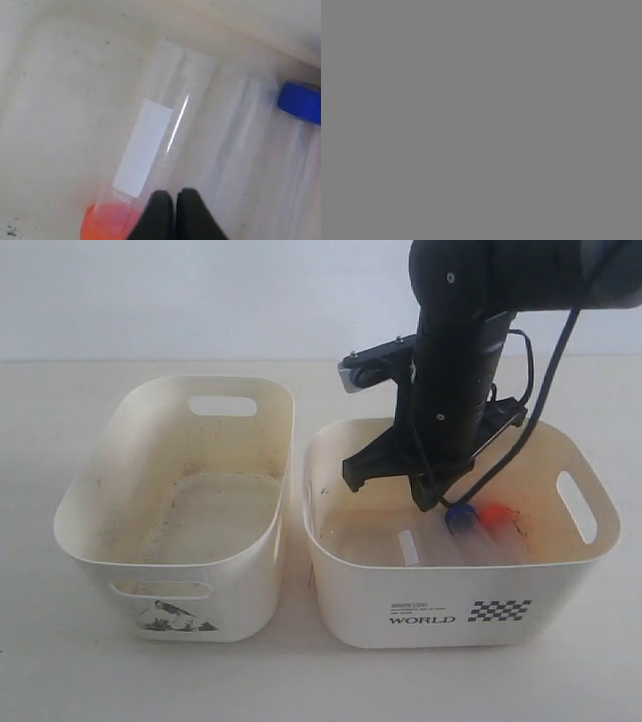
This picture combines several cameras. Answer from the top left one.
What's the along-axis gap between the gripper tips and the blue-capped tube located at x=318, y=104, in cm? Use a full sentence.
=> The approach-axis offset between the TCP and the blue-capped tube located at x=318, y=104 is 7.2 cm.
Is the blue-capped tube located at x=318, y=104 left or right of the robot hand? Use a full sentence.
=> With respect to the fingers, the blue-capped tube located at x=318, y=104 is located on the right.
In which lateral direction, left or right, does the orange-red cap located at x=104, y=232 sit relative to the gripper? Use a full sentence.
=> Relative to the end effector, the orange-red cap located at x=104, y=232 falls on the left.
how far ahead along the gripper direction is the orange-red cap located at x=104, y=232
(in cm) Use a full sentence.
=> Ignoring sideways offset, the orange-red cap located at x=104, y=232 is ahead of the fingertips along the approach axis by 6.0 cm.
